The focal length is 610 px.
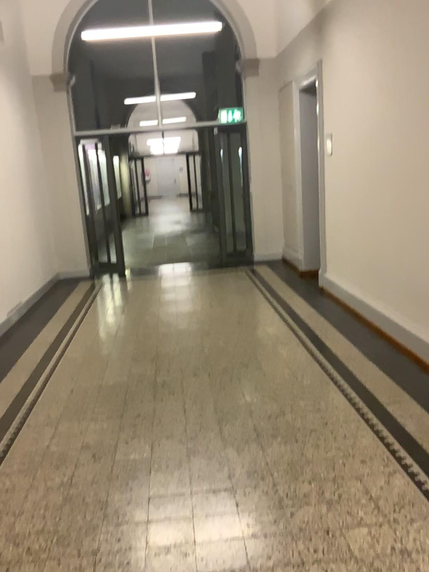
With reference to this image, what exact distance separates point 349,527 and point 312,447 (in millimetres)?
714

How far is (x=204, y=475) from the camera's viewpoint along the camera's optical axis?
295 centimetres

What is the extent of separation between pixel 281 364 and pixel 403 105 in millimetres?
2041

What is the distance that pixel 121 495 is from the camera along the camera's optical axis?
282 centimetres

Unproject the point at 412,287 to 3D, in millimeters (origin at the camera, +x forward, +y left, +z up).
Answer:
(4501, -1444, -13)

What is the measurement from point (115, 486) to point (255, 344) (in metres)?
2.30

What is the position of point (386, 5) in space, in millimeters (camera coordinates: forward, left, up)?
(4606, -1273, 2078)

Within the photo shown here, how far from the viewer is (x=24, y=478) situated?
3031mm

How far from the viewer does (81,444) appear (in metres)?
3.39

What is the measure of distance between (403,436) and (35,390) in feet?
8.25

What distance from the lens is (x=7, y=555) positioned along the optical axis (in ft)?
7.93

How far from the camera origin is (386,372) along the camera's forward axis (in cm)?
414

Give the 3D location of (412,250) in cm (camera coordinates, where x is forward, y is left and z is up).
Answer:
(446, -143, 25)

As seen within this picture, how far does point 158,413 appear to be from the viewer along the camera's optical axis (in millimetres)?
3758

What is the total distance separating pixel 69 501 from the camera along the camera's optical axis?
2794 mm

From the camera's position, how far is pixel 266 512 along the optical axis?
2607mm
